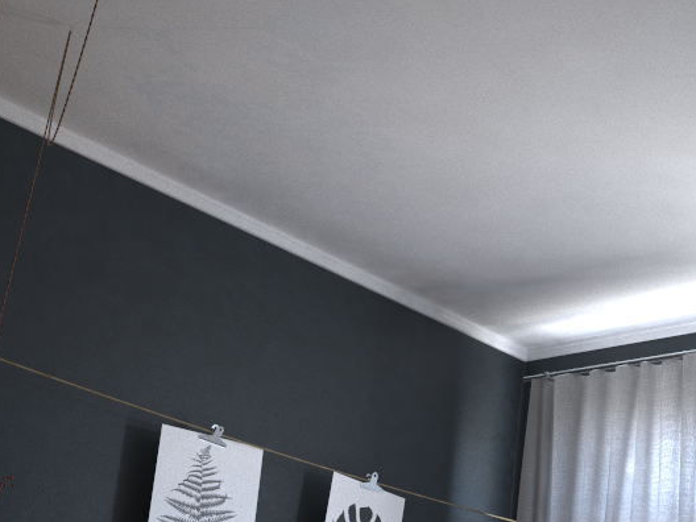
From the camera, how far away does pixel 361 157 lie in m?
4.10

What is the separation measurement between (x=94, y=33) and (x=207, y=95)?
44cm

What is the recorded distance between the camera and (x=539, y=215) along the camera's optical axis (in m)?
4.35

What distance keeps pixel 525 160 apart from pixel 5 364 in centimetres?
187

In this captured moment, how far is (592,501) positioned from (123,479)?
1997 mm

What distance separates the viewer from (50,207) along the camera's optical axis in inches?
161

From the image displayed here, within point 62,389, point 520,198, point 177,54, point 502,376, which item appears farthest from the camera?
point 502,376

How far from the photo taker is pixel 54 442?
3.91 m

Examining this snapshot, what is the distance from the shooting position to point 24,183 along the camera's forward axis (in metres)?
4.04

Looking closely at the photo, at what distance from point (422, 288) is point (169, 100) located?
168 cm

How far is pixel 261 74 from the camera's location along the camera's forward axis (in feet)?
12.1

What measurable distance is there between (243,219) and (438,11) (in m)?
1.62

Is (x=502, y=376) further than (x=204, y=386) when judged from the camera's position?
Yes

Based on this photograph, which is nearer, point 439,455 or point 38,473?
point 38,473

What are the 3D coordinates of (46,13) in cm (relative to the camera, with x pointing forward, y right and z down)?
(349, -91, -75)

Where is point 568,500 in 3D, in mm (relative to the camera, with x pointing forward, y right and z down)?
(5004, 926, 1010)

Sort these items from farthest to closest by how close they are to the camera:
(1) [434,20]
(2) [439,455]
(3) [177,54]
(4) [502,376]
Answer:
1. (4) [502,376]
2. (2) [439,455]
3. (3) [177,54]
4. (1) [434,20]

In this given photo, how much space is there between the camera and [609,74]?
136 inches

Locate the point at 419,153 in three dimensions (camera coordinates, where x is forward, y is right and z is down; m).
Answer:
(4.02, 0.24, -0.36)

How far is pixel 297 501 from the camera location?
15.0 ft

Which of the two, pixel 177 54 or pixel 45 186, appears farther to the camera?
pixel 45 186

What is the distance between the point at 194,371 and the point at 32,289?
726 millimetres

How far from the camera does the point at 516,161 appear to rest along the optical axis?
4.00 m
